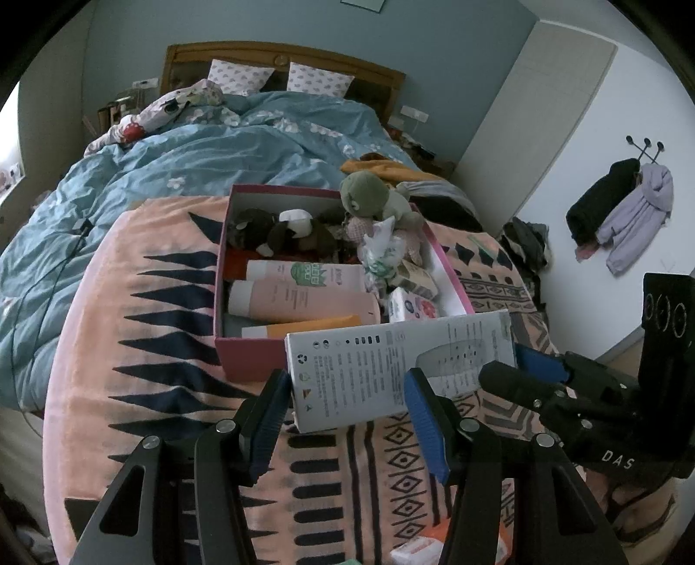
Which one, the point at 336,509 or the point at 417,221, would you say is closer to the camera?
the point at 336,509

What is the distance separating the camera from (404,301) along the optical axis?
0.995 feet

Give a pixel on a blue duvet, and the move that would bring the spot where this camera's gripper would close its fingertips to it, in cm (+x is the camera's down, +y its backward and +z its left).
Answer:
(173, 165), offset (-39.4, -38.5, 45.6)

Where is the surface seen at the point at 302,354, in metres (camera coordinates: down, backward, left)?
(0.022, -0.113, 0.020)

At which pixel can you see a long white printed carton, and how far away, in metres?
[391, 360], 0.123 metres

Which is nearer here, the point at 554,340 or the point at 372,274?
the point at 372,274

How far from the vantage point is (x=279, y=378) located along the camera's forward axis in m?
0.105

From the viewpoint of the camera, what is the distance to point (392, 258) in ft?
0.993

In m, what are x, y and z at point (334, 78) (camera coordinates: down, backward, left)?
(-1.452, -1.274, 0.096)

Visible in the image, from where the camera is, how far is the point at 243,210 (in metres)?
0.330

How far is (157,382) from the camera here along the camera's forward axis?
0.764 ft

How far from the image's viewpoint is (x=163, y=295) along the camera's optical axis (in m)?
0.295

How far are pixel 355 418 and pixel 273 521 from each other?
7.86 inches

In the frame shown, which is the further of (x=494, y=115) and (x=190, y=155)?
(x=494, y=115)

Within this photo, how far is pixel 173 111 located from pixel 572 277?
2148 mm

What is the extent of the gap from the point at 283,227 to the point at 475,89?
233.5 centimetres

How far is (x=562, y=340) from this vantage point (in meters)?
1.219

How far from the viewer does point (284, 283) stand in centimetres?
28.6

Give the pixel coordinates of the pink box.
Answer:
(252, 356)

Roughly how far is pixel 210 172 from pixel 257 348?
22.22 inches
